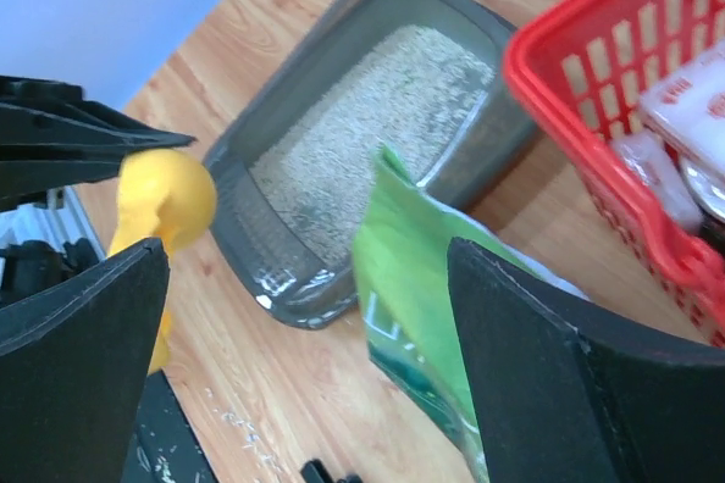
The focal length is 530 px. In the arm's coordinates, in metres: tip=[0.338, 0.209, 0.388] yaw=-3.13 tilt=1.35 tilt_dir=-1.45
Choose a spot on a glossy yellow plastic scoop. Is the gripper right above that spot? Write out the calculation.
Glossy yellow plastic scoop: at (166, 187)
Spot straight below the gripper: (428, 337)
Offset right in the picture ≈ -0.105 m
Offset up in the picture ≈ 0.069 m
Picture right, in the arm's axes = (cos(yaw), sin(yaw)) = (cos(-3.13), sin(-3.13)) = (-1.000, -0.012)
Picture up, in the arm's axes = (-sin(yaw), cos(yaw)) = (0.012, -1.000)
Move = offset right × picture right + offset up × picture up = -0.105 × (-1.000, -0.012) + 0.069 × (0.012, -1.000) = (0.106, -0.068) m
Goal = tip + move = (0.338, 0.209) + (0.106, -0.068) = (0.444, 0.141) m
Length of the move = √(0.106² + (-0.068)²) = 0.126 m
Lined up (within 0.02 m)? 0.126 ≥ 0.02, so no
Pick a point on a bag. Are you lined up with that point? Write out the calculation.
Bag: at (400, 317)
Spot straight below the gripper: (428, 337)
Offset right in the picture ≈ -0.015 m
Offset up in the picture ≈ 0.012 m
Picture right, in the arm's axes = (cos(yaw), sin(yaw)) = (cos(-3.13), sin(-3.13)) = (-1.000, -0.012)
Picture up, in the arm's axes = (-sin(yaw), cos(yaw)) = (0.012, -1.000)
Move = offset right × picture right + offset up × picture up = -0.015 × (-1.000, -0.012) + 0.012 × (0.012, -1.000) = (0.015, -0.012) m
Goal = tip + move = (0.338, 0.209) + (0.015, -0.012) = (0.353, 0.197) m
Length of the move = √(0.015² + (-0.012)²) = 0.019 m
Lined up (within 0.02 m)? 0.019 < 0.02, so yes
